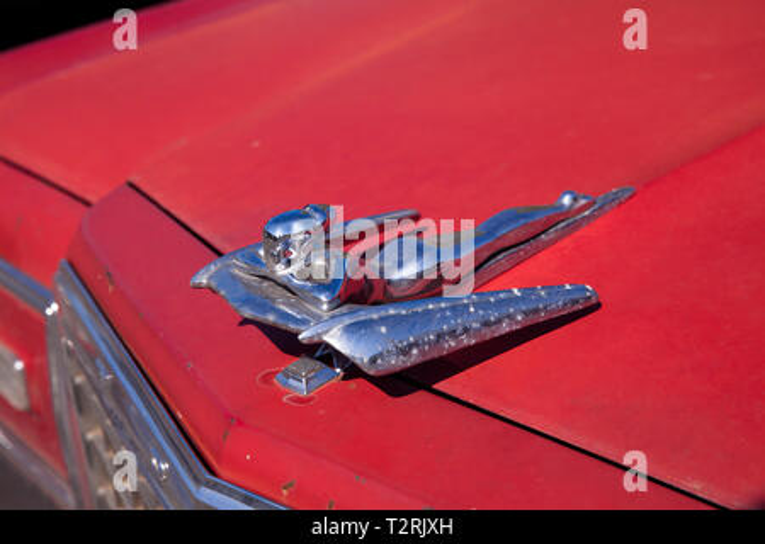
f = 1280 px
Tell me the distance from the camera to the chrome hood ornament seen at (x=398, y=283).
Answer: 0.76 meters
